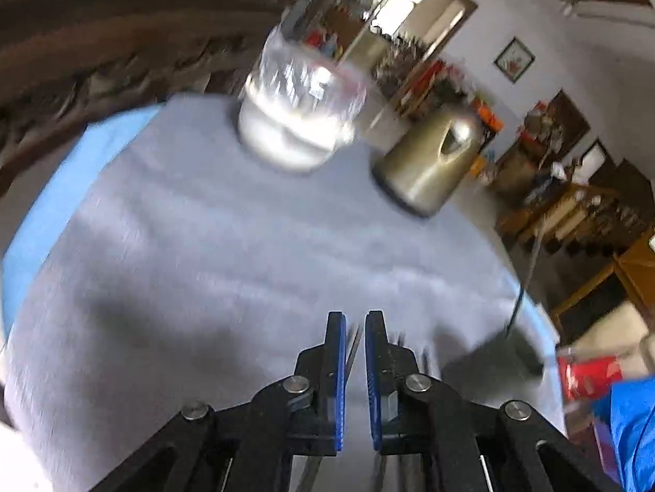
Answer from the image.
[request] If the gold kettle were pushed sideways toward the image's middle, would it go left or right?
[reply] Left
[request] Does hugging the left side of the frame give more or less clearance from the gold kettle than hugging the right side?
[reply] More
